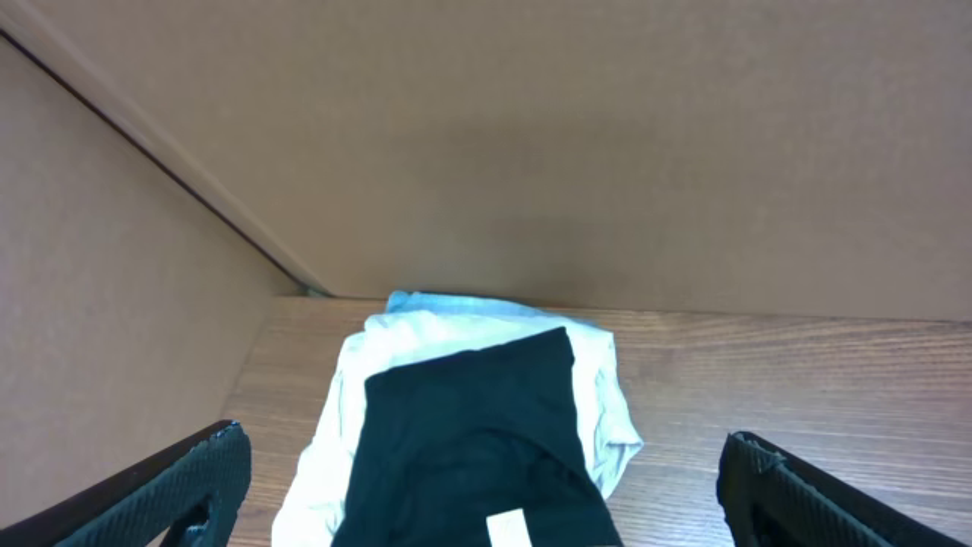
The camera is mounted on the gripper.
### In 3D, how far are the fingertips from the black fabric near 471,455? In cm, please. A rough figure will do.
About 30 centimetres.

